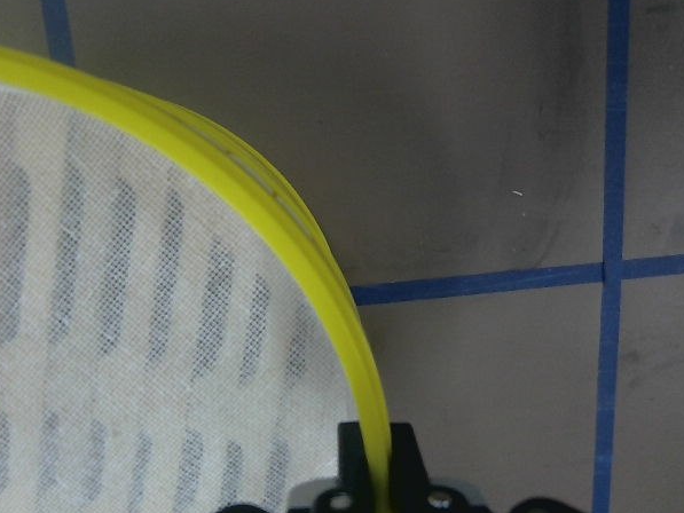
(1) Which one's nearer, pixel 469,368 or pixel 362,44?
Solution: Pixel 362,44
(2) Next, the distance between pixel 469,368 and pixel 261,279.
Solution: About 0.152 meters
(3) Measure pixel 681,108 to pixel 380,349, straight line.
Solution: About 0.181 meters
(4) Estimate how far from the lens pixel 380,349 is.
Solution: About 0.260 meters
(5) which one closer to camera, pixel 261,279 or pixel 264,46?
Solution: Pixel 261,279
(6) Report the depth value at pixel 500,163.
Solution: About 0.245 meters
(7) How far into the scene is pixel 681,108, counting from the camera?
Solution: About 0.246 meters
